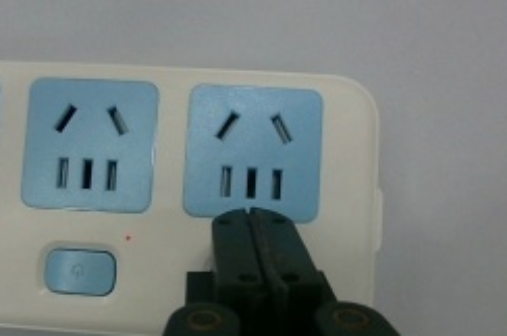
Pulling the blue switch button at column 82, row 270 to centre it in the picture: is the trailing edge its left or right side?
Options: right | left
Answer: left
Should a planner that only sees the left half of the picture be able to grasp the blue switch button at column 82, row 270?
Options: no | yes
Answer: yes
